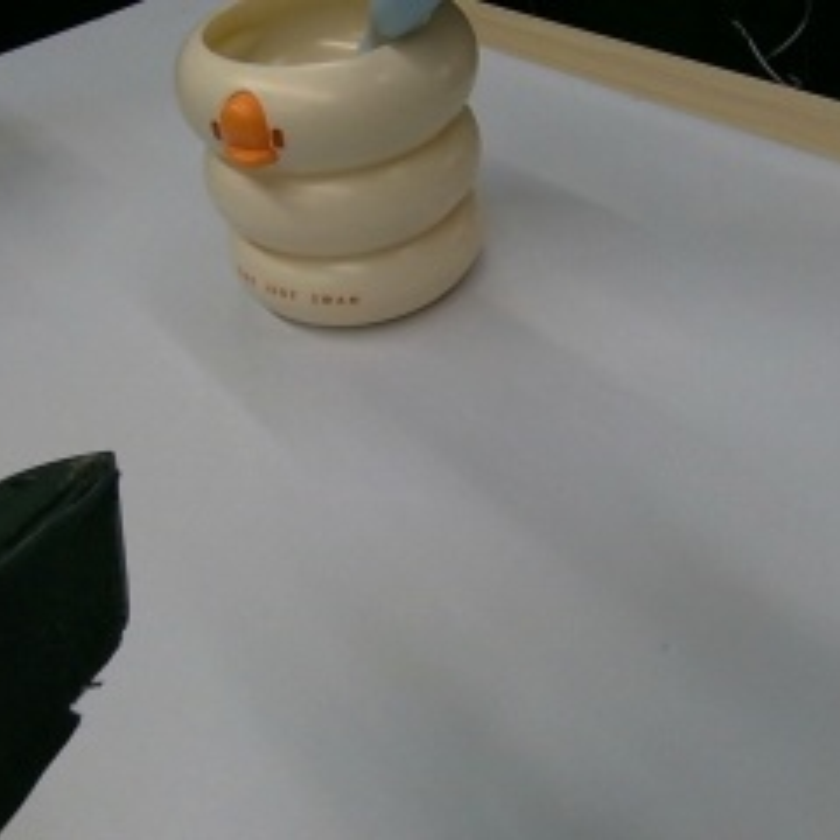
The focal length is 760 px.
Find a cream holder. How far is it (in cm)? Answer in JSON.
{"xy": [334, 127], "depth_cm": 22.9}
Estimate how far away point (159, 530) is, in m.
0.240
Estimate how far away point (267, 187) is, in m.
0.248
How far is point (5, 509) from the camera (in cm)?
7.2
